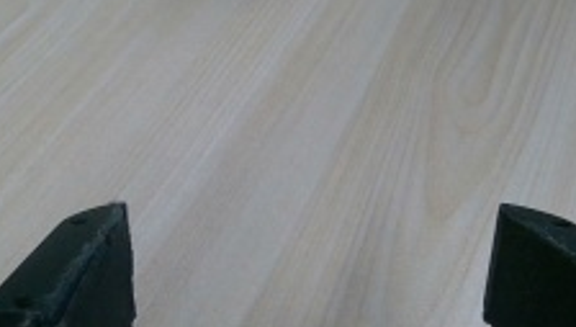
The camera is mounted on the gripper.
Find the distance between pixel (435, 251) and the camera. Use centimetres. Round it.
Approximately 16 cm.
depth of pixel (387, 50)
Use centimetres. Round it.
21 cm.
Which is closer: pixel (374, 47), pixel (564, 302)?
Pixel (564, 302) is the nearer one.
What distance separates pixel (68, 117) from the camera? Use centimetres. Round it.
It's 17 cm away.
how far away is pixel (9, 297) from the camera in this shot
Use centimetres. Round it.
7 cm or so.
Tell me the distance from the camera to pixel (533, 222). Use centimetres. Round it.
About 9 cm from the camera.
